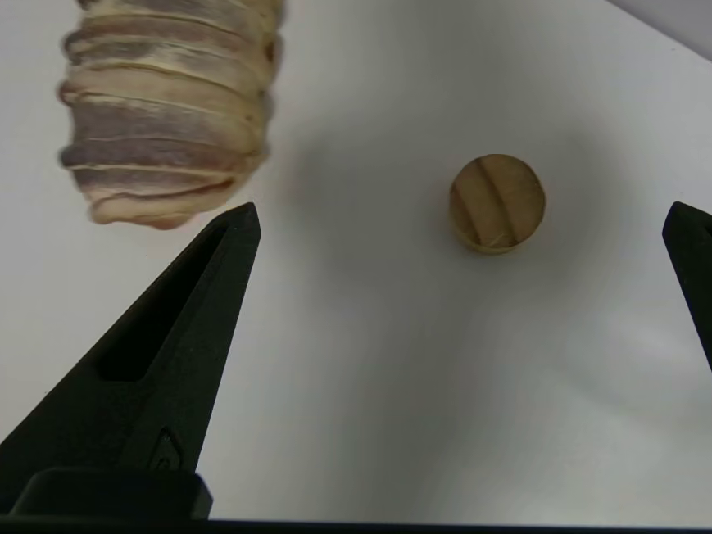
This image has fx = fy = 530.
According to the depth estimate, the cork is 7 inches from the camera.
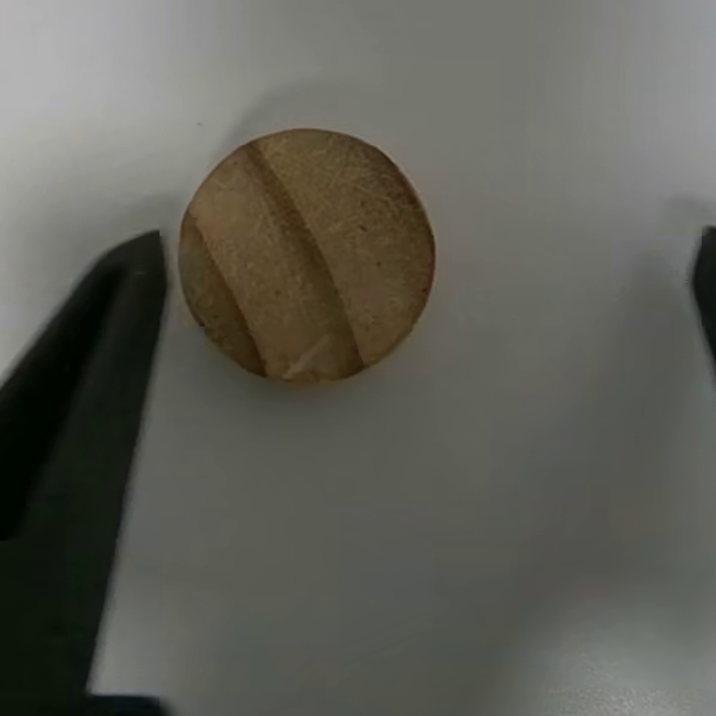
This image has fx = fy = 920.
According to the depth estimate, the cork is 5 inches from the camera.
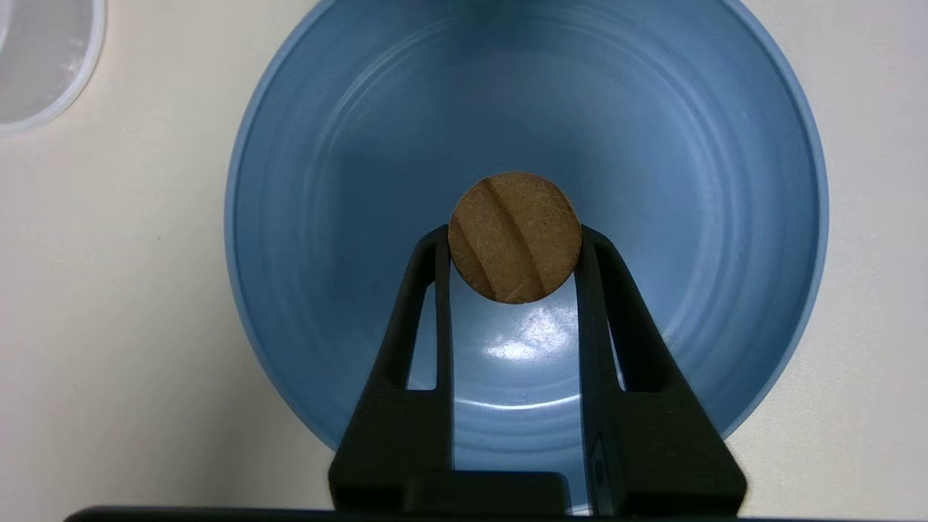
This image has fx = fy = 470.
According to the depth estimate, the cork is 4 inches from the camera.
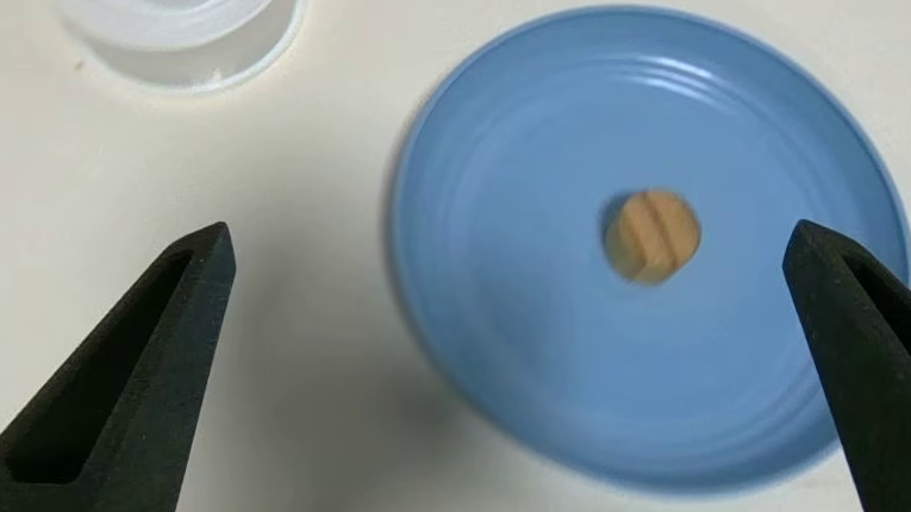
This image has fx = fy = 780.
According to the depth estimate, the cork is 11 inches from the camera.
